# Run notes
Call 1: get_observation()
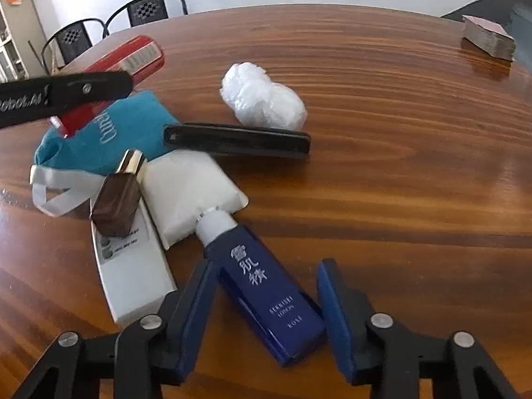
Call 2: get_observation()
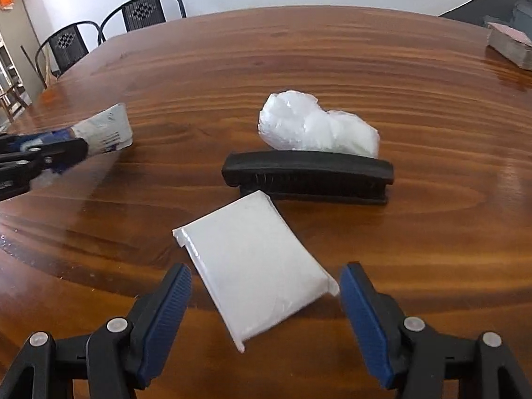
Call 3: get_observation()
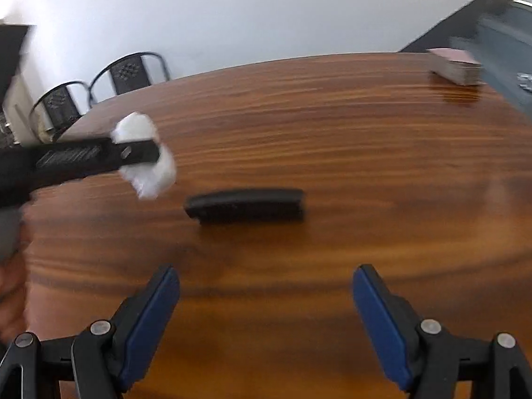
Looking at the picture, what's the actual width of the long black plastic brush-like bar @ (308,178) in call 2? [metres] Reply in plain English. Somewhere near 0.030 metres.
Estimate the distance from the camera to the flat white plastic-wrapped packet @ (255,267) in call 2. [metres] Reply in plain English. The depth is 0.132 metres.
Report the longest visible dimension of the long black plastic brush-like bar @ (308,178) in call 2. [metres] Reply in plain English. Somewhere around 0.101 metres.
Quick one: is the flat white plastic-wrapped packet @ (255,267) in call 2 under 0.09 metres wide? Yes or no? yes
